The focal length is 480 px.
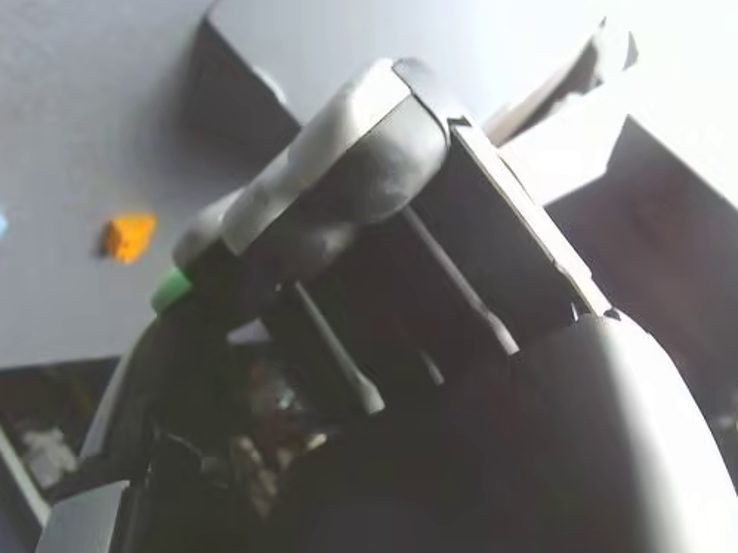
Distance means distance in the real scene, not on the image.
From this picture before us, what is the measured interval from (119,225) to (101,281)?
2.97 inches

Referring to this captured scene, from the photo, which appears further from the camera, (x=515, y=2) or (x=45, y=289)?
(x=45, y=289)

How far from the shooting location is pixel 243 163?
0.428 metres

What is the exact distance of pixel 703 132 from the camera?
476 millimetres

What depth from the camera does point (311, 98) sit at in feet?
0.872

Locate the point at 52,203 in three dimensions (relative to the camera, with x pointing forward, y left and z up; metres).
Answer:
(0.331, 0.210, 0.048)

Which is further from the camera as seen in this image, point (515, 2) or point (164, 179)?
point (164, 179)

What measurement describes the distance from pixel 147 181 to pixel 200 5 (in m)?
0.135

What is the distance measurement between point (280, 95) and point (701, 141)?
1.429ft

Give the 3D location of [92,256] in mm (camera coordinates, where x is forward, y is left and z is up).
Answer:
(396, 221, 15)

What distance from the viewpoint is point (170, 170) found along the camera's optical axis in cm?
37.8

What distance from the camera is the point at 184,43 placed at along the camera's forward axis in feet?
0.996

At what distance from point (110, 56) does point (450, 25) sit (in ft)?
0.609

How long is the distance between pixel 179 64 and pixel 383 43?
0.139 metres

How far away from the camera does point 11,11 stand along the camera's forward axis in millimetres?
231

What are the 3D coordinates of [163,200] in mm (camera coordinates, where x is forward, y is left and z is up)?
(400, 165, 60)

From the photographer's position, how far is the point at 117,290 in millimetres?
452

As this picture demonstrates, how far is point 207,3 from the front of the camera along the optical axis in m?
0.294

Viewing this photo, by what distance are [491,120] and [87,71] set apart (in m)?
0.220

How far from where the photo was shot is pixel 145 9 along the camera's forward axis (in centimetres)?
27.3
